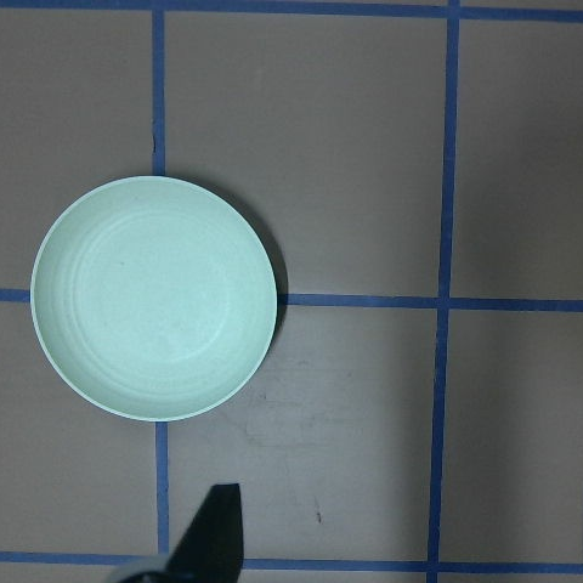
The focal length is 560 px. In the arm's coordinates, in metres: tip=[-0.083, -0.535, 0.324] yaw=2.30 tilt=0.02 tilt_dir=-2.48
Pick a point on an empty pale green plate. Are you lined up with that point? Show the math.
Empty pale green plate: pixel (156, 298)
Spot straight below the gripper: (380, 326)
Error right in the image ≈ -0.194 m
Error up in the image ≈ 0.028 m
Image right, in the arm's axes = (cos(yaw), sin(yaw)) = (cos(2.30), sin(2.30)) = (-0.666, 0.746)
Image up, in the arm's axes = (-sin(yaw), cos(yaw)) = (-0.746, -0.666)
Move = error right * image right + error up * image up = -0.194 * (-0.666, 0.746) + 0.028 * (-0.746, -0.666) = (0.108, -0.163) m
Target = tip + move = (-0.083, -0.535) + (0.108, -0.163) = (0.025, -0.698) m
Distance to move = sqrt(0.108^2 + (-0.163)^2) = 0.196 m
Lined up (within 0.02 m)? 0.196 >= 0.02, so no
